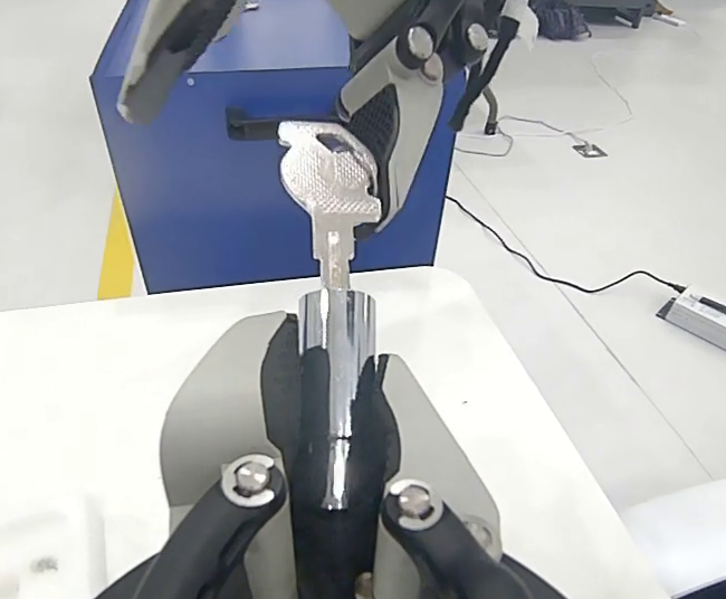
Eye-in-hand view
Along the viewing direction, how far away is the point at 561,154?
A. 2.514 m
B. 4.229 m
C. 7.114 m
A
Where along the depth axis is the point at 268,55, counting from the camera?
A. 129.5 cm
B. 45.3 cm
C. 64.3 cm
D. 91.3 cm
C
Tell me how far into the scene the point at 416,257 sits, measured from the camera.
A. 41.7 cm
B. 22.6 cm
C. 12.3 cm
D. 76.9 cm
D
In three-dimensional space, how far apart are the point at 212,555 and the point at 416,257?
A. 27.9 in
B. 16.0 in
A
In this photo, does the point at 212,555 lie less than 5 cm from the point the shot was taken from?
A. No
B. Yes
A
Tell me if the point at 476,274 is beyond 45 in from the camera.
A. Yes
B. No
A
